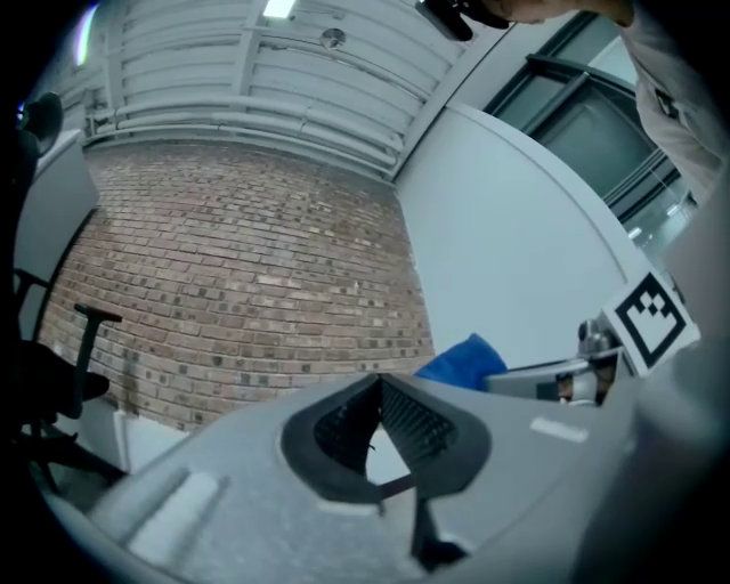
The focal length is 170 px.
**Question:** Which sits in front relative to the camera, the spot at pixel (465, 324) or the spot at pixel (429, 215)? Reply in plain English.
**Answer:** It's the spot at pixel (465, 324).

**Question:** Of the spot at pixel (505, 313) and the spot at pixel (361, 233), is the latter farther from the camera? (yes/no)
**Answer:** Yes

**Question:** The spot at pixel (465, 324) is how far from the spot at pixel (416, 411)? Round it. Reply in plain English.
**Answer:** Somewhere around 38 inches.

